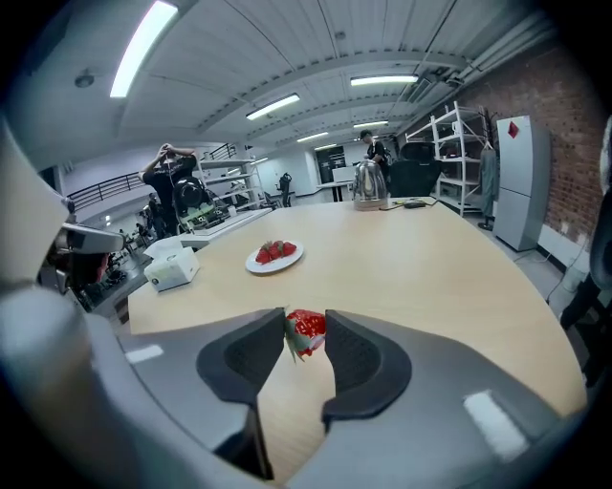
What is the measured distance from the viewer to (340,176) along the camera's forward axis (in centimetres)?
246.3

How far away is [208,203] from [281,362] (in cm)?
127.0

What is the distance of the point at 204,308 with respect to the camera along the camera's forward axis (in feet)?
0.753

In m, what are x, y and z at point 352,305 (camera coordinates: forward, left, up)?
(0.190, -0.065, -0.093)

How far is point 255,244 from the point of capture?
19.29 inches

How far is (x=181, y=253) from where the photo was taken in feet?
1.057

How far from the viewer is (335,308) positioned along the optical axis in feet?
0.623

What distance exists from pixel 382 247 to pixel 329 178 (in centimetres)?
580.7

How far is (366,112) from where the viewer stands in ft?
11.530

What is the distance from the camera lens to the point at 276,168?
5.450 meters

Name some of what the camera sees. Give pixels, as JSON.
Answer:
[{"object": "red strawberry", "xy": [307, 332]}]

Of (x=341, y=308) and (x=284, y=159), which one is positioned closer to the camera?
(x=341, y=308)

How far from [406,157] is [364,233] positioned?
1013 mm

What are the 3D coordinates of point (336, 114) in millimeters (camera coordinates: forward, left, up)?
(3581, -902, 3863)

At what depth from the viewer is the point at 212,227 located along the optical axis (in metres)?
0.771

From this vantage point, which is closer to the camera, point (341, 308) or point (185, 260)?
point (341, 308)

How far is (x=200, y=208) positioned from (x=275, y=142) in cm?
537.2

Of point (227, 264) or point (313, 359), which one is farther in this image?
point (227, 264)
